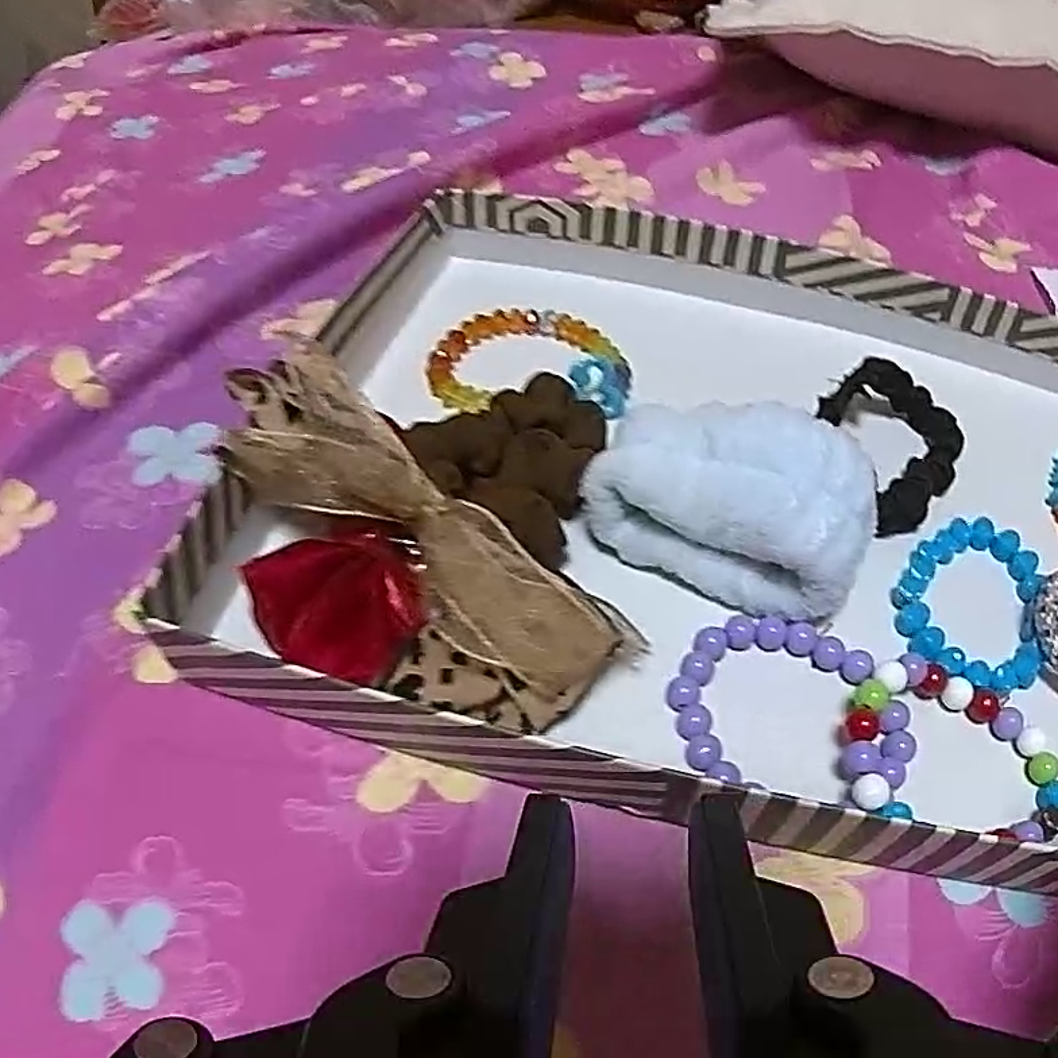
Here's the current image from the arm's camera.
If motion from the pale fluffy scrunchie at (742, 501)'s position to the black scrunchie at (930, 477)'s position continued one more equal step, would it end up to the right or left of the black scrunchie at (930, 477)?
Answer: right
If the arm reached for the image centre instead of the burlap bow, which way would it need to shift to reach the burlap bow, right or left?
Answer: left
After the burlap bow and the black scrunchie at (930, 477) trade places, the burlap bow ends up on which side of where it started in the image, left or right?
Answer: right
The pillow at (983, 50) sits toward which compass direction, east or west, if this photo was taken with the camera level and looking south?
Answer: west
